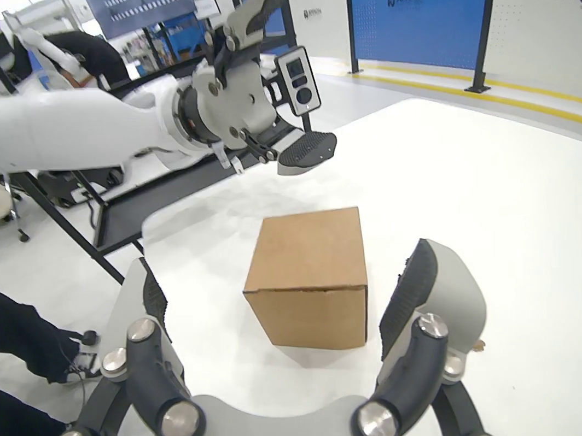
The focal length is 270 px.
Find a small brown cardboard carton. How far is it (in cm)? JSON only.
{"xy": [306, 278], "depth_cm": 16.9}
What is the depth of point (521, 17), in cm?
137.0
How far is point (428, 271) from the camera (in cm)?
8.5
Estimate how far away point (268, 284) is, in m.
0.17
